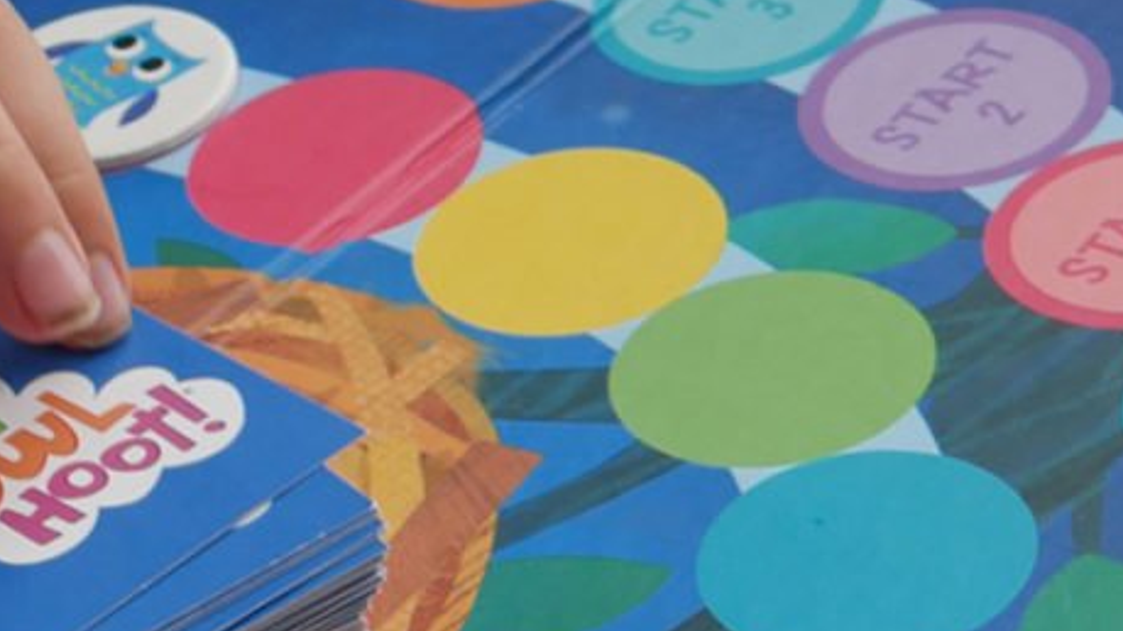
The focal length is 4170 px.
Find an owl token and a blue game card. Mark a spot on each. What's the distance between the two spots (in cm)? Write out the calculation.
Owl token: pixel (140, 79), depth: about 58.1 cm
Blue game card: pixel (25, 480), depth: about 48.9 cm
Difference in the image plane: about 5.7 cm
Depth difference = 58.1 - 48.9 = 9.2 cm
Total distance = sqrt(difference in the image plane^2 + depth difference^2) = sqrt(5.7^2 + 9.2^2) = 10.8 cm
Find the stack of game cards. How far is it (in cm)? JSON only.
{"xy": [42, 568], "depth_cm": 47.6}
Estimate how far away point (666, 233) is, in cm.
53.3
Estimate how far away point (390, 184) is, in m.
0.552
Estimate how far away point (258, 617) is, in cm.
47.2
